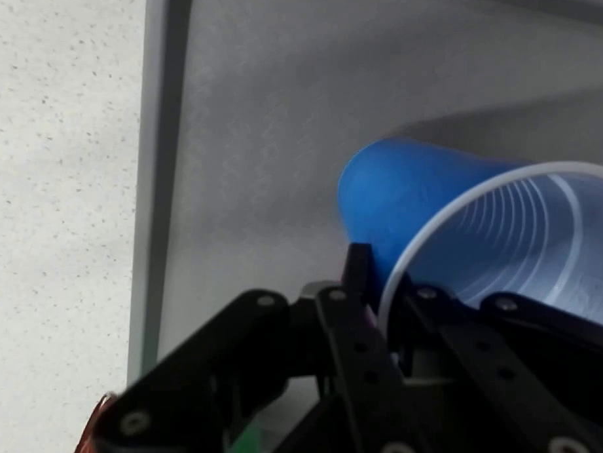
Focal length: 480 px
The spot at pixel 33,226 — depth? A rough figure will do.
~0.33 m

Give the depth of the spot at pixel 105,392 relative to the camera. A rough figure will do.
~0.42 m

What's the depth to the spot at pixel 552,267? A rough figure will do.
~0.19 m

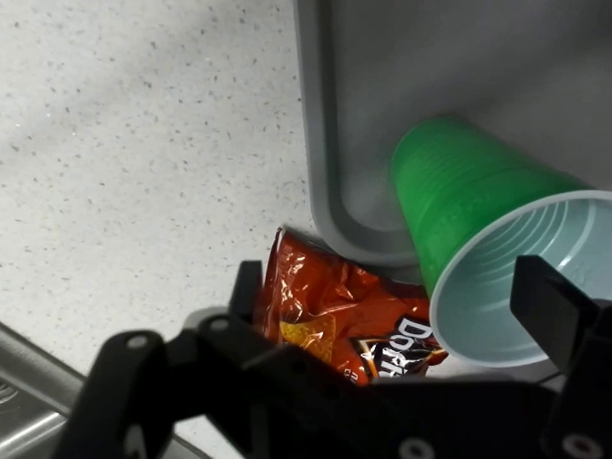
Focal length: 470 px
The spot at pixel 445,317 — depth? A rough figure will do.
~0.20 m

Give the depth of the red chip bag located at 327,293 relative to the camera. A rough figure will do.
~0.29 m

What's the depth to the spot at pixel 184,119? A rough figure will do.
~0.25 m

